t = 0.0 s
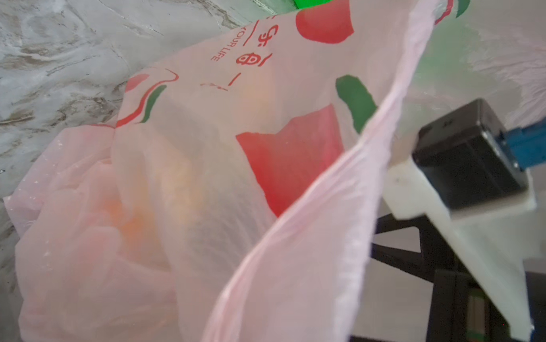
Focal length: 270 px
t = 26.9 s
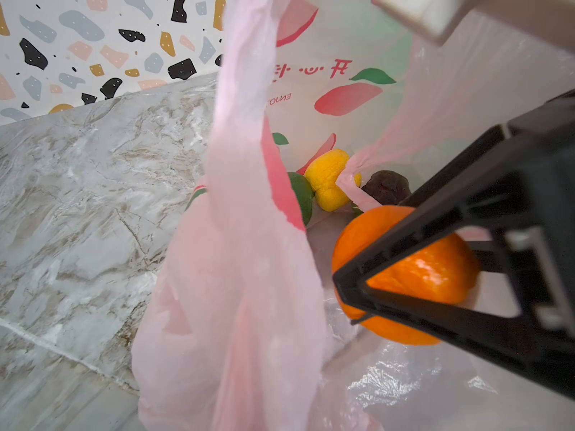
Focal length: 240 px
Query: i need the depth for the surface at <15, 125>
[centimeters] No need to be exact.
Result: Approx. 41 centimeters
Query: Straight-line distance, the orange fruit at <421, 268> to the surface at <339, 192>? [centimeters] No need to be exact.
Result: Approx. 19 centimeters
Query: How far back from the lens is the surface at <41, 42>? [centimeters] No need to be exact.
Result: Approx. 39 centimeters
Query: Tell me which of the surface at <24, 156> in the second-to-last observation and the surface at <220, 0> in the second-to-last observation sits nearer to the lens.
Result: The surface at <24, 156> in the second-to-last observation
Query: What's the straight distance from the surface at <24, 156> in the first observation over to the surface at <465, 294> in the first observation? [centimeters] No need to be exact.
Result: Approx. 32 centimeters
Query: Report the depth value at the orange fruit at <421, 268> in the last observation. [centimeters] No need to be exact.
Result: Approx. 10 centimeters
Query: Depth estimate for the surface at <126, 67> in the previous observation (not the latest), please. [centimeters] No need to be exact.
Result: Approx. 28 centimeters
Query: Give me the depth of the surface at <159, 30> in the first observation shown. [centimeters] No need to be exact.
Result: Approx. 33 centimeters
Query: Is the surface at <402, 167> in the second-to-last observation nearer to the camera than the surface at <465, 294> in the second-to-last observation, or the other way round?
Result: The surface at <402, 167> in the second-to-last observation
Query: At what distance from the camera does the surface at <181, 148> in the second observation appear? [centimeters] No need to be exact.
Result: Approx. 38 centimeters
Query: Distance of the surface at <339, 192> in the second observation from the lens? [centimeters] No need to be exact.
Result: Approx. 28 centimeters
